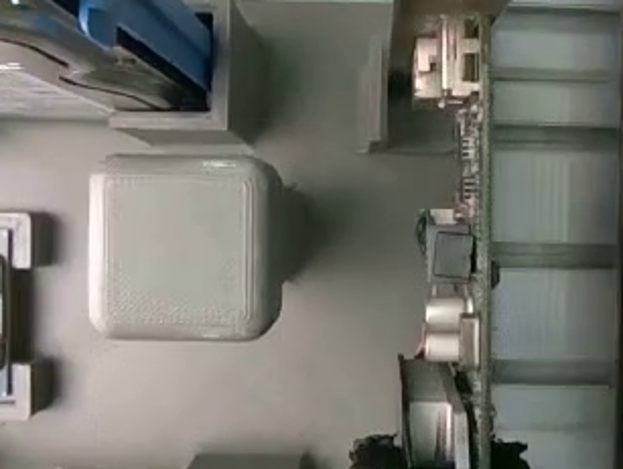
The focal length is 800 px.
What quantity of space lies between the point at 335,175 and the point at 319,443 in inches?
3.49

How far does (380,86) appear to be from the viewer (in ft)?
0.73

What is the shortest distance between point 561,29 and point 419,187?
71 millimetres

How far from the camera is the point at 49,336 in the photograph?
0.889ft

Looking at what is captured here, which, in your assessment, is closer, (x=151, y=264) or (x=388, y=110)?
(x=151, y=264)

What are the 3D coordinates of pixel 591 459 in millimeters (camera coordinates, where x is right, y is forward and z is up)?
(95, 262, -77)

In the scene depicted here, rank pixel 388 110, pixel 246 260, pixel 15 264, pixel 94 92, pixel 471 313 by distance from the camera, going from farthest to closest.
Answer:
pixel 15 264 > pixel 388 110 > pixel 94 92 > pixel 471 313 > pixel 246 260

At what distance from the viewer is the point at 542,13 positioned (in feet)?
0.85

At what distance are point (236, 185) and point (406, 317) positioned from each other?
0.486 feet

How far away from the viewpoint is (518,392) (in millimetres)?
265

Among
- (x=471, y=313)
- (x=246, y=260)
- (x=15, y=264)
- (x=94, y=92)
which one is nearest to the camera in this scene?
(x=246, y=260)

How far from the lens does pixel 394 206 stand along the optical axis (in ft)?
0.86

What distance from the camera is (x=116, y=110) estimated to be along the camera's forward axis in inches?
8.86

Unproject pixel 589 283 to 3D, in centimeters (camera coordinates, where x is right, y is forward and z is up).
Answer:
(9.4, 26.1, -1.6)

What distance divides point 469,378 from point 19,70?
0.11m

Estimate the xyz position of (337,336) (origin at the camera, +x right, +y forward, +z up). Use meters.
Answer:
(0.009, 0.264, -0.033)

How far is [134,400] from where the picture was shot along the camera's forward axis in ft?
0.88

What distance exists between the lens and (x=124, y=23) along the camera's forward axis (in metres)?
0.15

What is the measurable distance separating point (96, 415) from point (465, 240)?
16.9 centimetres

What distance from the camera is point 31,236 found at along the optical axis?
0.860 feet

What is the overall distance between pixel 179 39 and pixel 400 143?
8.3cm

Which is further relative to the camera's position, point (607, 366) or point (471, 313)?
point (607, 366)

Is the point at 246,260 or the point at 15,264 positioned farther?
the point at 15,264
